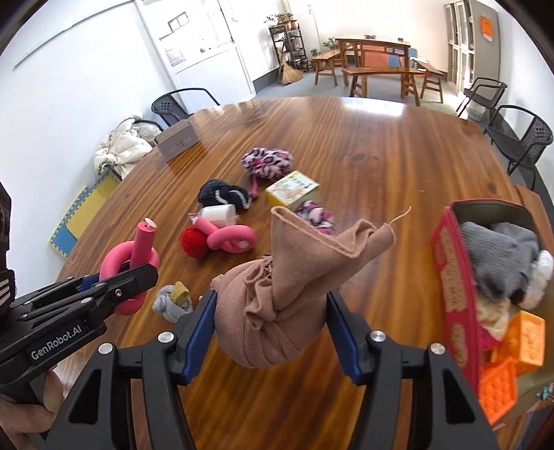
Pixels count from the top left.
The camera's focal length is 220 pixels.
Would you say the red box at pixel [453, 280] or the yellow carton at pixel [293, 189] is farther from the camera?
yellow carton

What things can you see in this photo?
A wooden table with a brown cloth item, rope toys, a pink toy, a small yellow and white box and a patterned box of assorted items, with chairs and another table behind.

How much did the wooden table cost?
I can't tell what the table cost from a photo.

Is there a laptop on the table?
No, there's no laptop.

